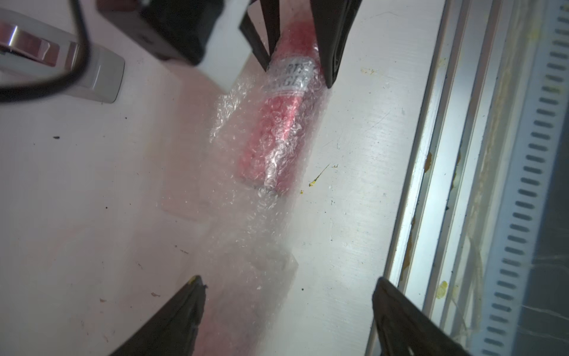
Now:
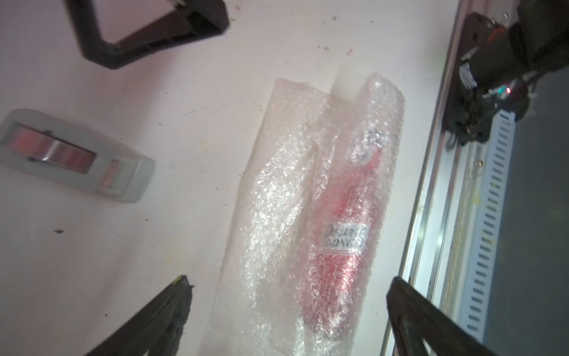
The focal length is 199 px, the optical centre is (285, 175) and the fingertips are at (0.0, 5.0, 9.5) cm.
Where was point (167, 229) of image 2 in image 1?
[145, 124]
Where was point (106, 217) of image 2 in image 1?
[93, 119]
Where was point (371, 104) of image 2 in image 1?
out of view
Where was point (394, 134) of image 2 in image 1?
out of view
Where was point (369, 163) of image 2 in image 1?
out of view
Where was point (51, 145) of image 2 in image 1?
[13, 30]
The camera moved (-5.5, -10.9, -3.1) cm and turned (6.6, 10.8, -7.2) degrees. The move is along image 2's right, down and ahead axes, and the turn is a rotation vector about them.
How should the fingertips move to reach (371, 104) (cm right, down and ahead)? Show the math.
In image 1: out of view, so can't triangulate
Depth by eye ≈ 22.1 cm
Right of the camera ≈ 9.6 cm
Down from the camera ≈ -7.3 cm
From the fingertips = (right, down, depth) - fingertips = (9.6, -7.3, 22.1) - (0.0, 5.0, 9.5) = (9.6, -12.3, 12.6) cm
Would closing now pinch that exact spot? no
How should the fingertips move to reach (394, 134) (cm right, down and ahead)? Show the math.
In image 1: out of view, so can't triangulate
Depth by eye ≈ 22.2 cm
Right of the camera ≈ 12.3 cm
Down from the camera ≈ -4.3 cm
From the fingertips = (right, down, depth) - fingertips = (12.3, -4.3, 22.2) - (0.0, 5.0, 9.5) = (12.3, -9.3, 12.7) cm
Would closing now pinch that exact spot? no
